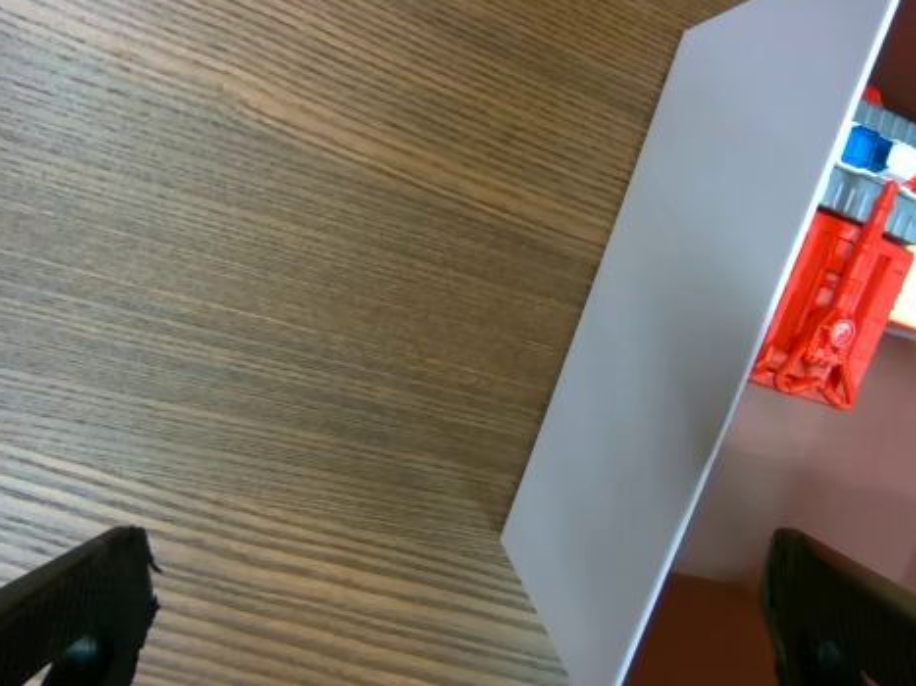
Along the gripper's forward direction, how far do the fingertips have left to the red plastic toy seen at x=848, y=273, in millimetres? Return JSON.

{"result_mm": 81}

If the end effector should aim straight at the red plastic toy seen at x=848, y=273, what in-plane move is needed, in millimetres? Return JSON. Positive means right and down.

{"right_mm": 99, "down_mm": -16}

